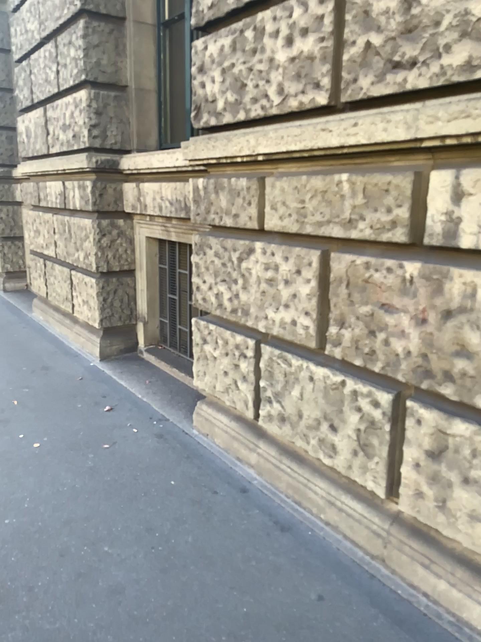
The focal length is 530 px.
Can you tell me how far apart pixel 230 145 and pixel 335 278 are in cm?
96

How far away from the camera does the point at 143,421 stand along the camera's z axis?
3.51 meters

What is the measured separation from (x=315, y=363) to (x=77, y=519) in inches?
52.2

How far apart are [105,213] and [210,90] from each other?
2020 millimetres

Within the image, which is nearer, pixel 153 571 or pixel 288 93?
pixel 153 571

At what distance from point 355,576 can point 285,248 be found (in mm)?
1417

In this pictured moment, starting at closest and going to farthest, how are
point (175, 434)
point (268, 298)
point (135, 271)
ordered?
point (268, 298) → point (175, 434) → point (135, 271)

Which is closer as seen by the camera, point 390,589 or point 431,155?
point 431,155

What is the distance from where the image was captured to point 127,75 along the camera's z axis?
4.40m

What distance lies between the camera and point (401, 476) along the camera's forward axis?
202cm

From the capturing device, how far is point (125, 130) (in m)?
4.45

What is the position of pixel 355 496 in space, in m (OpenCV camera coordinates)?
(0.50, 0.78, 2.26)

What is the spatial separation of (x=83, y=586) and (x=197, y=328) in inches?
59.7

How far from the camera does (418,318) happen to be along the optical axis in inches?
74.0

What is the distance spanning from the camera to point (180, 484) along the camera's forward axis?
9.12 ft

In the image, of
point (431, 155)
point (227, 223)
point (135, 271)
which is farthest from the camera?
point (135, 271)

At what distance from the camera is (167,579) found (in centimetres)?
209

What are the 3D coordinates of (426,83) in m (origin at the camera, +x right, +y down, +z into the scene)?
(0.61, -0.76, 1.74)

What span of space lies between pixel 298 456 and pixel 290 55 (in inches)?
72.4

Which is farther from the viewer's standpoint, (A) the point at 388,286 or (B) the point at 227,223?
(B) the point at 227,223

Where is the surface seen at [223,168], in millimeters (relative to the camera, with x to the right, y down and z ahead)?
(-89, -785, 2848)

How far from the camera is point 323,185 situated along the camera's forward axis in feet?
7.24

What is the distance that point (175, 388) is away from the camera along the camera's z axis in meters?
4.01
